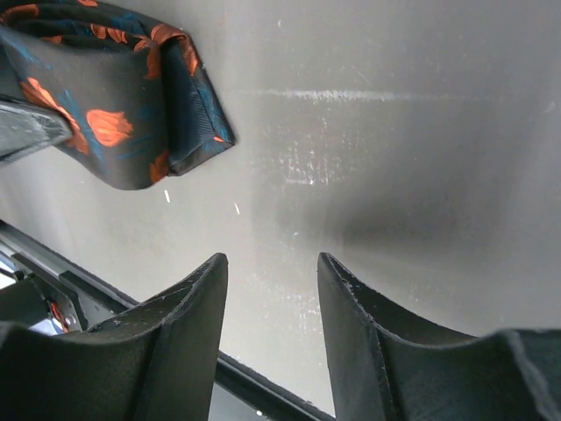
- Tell me the distance between pixel (45, 296) and pixel (394, 61). (Unit: metres)
= 0.515
- Report the depth value at pixel (360, 196). (Unit: metres)
= 0.138
- Of the two, pixel (394, 61) and pixel (45, 296), which is closest to the camera?
= pixel (394, 61)
- From this vantage point, how far off is pixel (43, 28)? (Unit: metres)
= 0.174
- Pixel (554, 279) and pixel (202, 45): how much farther off is the second one? (Unit: metres)
= 0.051
